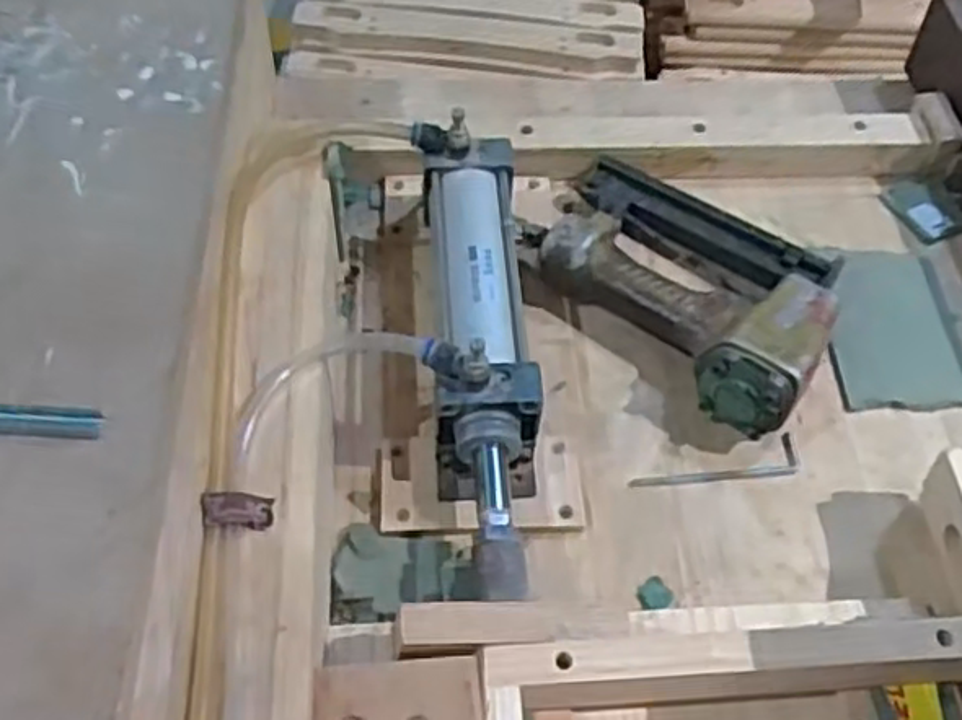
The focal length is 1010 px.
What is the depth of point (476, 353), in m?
0.586
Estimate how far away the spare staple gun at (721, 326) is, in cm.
68.6
